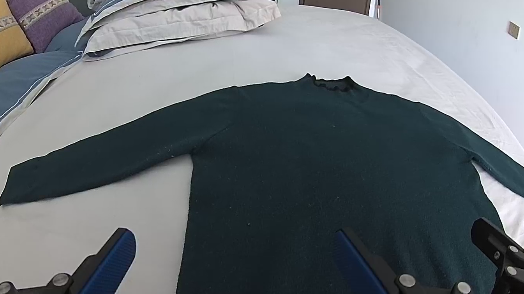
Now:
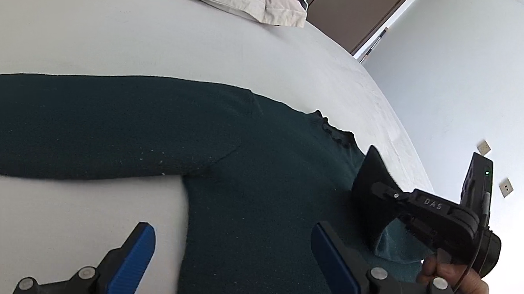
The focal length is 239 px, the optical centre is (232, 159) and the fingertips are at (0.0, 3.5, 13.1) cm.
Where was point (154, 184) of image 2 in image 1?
[171, 163]
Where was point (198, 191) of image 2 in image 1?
[199, 160]
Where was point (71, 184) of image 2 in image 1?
[123, 181]
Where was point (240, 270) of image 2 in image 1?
[234, 199]
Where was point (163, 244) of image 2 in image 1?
[176, 198]
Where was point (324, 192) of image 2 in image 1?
[320, 132]
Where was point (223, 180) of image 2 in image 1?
[217, 148]
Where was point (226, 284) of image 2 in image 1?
[224, 211]
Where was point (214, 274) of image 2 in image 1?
[211, 205]
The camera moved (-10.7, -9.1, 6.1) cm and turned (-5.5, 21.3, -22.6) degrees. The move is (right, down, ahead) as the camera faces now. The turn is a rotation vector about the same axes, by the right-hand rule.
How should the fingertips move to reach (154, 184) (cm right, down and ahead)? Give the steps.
In image 1: (171, 163)
Lens distortion: small
With the camera's turn undone = (171, 163) rotated by (5.5, -21.3, 22.6) degrees = (71, 91)
Shift in y = 91 − 184 = -93 px
Pixels from centre = 91 − 159 = -68 px
Depth = (focal length × move down − pixels from centre × move ahead) / shift = (239 × (-9.1) − (-68) × 6.1) / (-93) = (-2174.9 − (-414.8)) / (-93) = -1760.1 / (-93) = 18.9 cm
Right of the camera ≈ -6.5 cm
Down from the camera ≈ 2.0 cm
Offset = (right, down, depth) − fingertips = (-6.5, 2.0, 18.9) − (0.0, 3.5, 13.1) = (-6.5, -1.5, 5.8) cm
Between the fingers? no
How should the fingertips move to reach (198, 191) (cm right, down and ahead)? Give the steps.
In image 1: (199, 160)
Lens distortion: small
With the camera's turn undone = (199, 160) rotated by (5.5, -21.3, 22.6) degrees = (108, 102)
Shift in x = 108 − 198 = -90 px
Pixels from centre = 108 − 232 = -124 px
Depth = (focal length × move right − pixels from centre × move ahead) / shift = (239 × (-10.7) − (-124) × 6.1) / (-90) = (-2557.3 − (-756.4)) / (-90) = -1800.9 / (-90) = 20.0 cm
Right of the camera = (x − centre x) × depth / focal length = (198 − 232) × 20.0 / 239 = -2.8 cm
Down from the camera = (y − centre y) × depth / focal length = (191 − 159) × 20.0 / 239 = 2.7 cm
Offset = (right, down, depth) − fingertips = (-2.8, 2.7, 20.0) − (0.0, 3.5, 13.1) = (-2.8, -0.8, 6.9) cm
Between the fingers? no
